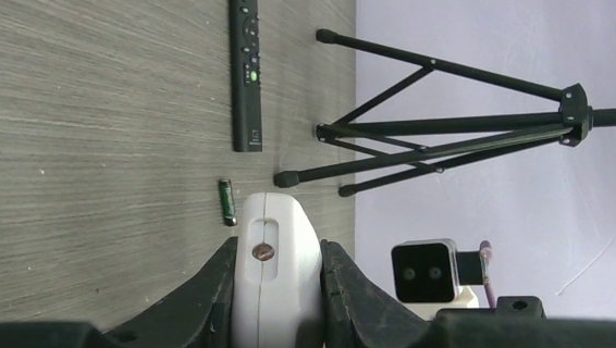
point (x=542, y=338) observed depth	3cm
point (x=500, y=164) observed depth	74cm
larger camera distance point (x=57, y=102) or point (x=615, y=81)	point (x=615, y=81)
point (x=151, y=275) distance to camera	33cm
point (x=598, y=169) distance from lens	70cm
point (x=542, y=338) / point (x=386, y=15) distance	82cm
